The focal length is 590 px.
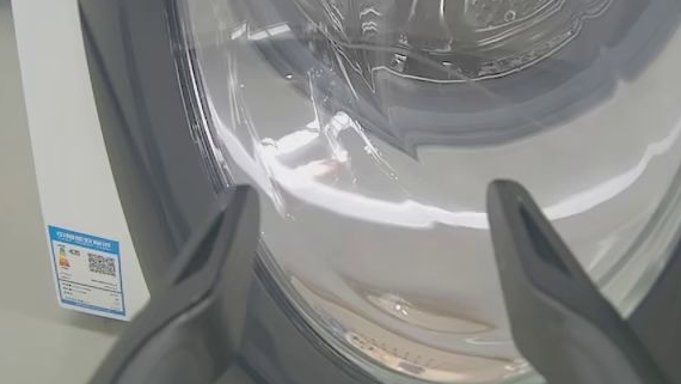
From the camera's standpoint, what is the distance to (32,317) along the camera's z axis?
616mm

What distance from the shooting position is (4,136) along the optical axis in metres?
0.820

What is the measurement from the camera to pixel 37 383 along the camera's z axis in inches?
22.21

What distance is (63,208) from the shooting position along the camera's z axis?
1.666 feet

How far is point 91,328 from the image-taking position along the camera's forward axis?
61.4 centimetres

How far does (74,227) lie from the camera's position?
1.711 ft

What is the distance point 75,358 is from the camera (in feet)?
1.919

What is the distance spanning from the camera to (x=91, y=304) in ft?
1.935

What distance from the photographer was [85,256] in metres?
0.542
